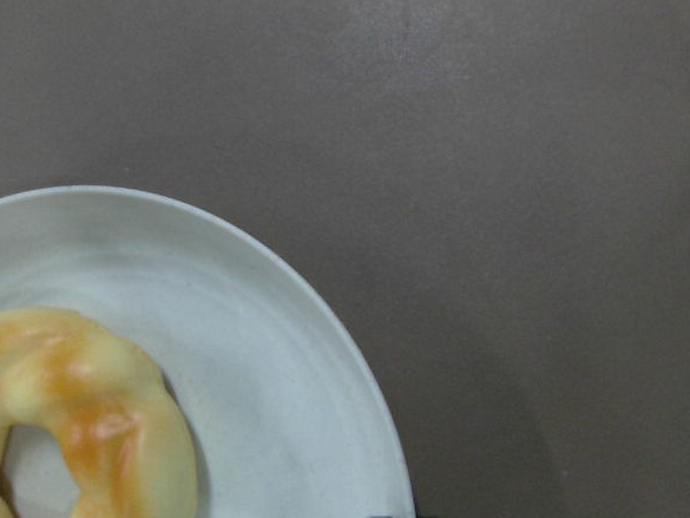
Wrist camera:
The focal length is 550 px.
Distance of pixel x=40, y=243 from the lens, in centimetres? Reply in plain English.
Pixel x=40, y=243 sits 17.4 centimetres from the camera.
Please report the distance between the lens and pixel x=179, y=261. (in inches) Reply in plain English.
The distance from the camera to pixel x=179, y=261 is 6.7 inches.
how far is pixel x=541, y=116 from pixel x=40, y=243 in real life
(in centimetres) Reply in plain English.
Measured in 3D, the distance from pixel x=40, y=243 to pixel x=541, y=116 is 16.2 centimetres.
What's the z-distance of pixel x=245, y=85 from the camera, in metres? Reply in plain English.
Pixel x=245, y=85 is at a depth of 0.182 metres.
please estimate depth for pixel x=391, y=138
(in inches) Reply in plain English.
Pixel x=391, y=138 lies at roughly 6.8 inches from the camera.
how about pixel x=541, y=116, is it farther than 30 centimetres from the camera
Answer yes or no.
no
